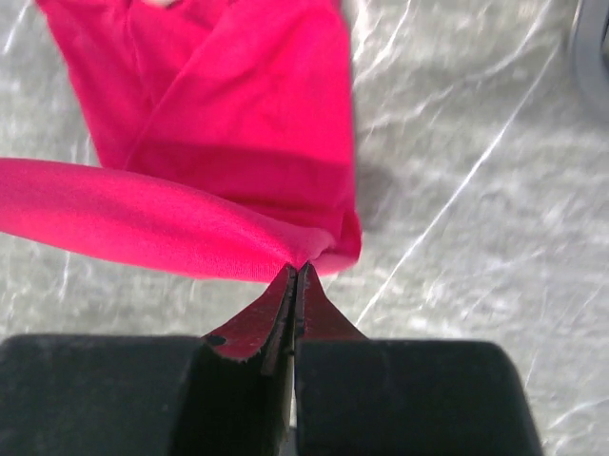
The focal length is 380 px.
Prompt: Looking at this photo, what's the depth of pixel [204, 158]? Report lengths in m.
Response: 0.296

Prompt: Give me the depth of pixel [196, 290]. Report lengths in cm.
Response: 36.7

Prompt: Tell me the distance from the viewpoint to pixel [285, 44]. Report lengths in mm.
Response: 256

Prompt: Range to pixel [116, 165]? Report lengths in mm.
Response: 314

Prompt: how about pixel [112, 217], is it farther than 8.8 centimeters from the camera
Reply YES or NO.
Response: YES

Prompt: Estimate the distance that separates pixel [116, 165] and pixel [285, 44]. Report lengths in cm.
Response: 17.5

